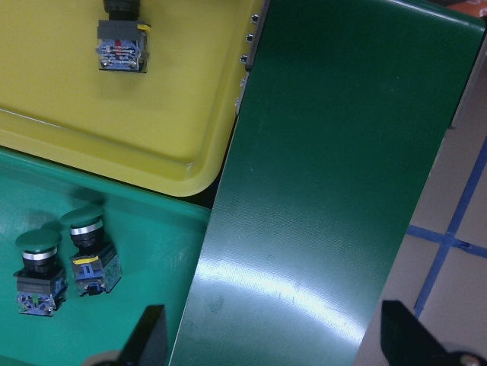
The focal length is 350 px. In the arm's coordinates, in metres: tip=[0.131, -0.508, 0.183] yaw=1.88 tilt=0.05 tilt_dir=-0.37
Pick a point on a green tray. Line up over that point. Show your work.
Green tray: pixel (156, 230)
Spot straight below the gripper: (265, 234)
Error right in the image ≈ -0.106 m
Error up in the image ≈ -0.016 m
Image right, in the arm's axes = (cos(yaw), sin(yaw)) = (cos(1.88), sin(1.88)) = (-0.304, 0.953)
Image up, in the arm's axes = (-sin(yaw), cos(yaw)) = (-0.953, -0.304)
Move = error right × image right + error up × image up = -0.106 × (-0.304, 0.953) + (-0.016) × (-0.953, -0.304) = (0.047, -0.096) m
Target = tip + move = (0.131, -0.508) + (0.047, -0.096) = (0.178, -0.604) m
Length of the move = √(0.047² + (-0.096)²) = 0.107 m
Lined up before moving (within 0.02 m)? 0.107 ≥ 0.02, so no
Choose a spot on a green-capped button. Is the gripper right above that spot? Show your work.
Green-capped button: pixel (38, 240)
Spot straight below the gripper: (265, 234)
Error right in the image ≈ -0.209 m
Error up in the image ≈ -0.015 m
Image right, in the arm's axes = (cos(yaw), sin(yaw)) = (cos(1.88), sin(1.88)) = (-0.304, 0.953)
Image up, in the arm's axes = (-sin(yaw), cos(yaw)) = (-0.953, -0.304)
Move = error right × image right + error up × image up = -0.209 × (-0.304, 0.953) + (-0.015) × (-0.953, -0.304) = (0.078, -0.195) m
Target = tip + move = (0.131, -0.508) + (0.078, -0.195) = (0.209, -0.703) m
Length of the move = √(0.078² + (-0.195)²) = 0.210 m
Lined up (within 0.02 m)? 0.210 ≥ 0.02, so no
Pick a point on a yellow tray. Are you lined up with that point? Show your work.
Yellow tray: pixel (153, 130)
Spot straight below the gripper: (265, 234)
Error right in the image ≈ -0.102 m
Error up in the image ≈ 0.083 m
Image right, in the arm's axes = (cos(yaw), sin(yaw)) = (cos(1.88), sin(1.88)) = (-0.304, 0.953)
Image up, in the arm's axes = (-sin(yaw), cos(yaw)) = (-0.953, -0.304)
Move = error right × image right + error up × image up = -0.102 × (-0.304, 0.953) + 0.083 × (-0.953, -0.304) = (-0.048, -0.122) m
Target = tip + move = (0.131, -0.508) + (-0.048, -0.122) = (0.083, -0.630) m
Length of the move = √((-0.048)² + (-0.122)²) = 0.131 m
Lined up (within 0.02 m)? 0.131 ≥ 0.02, so no
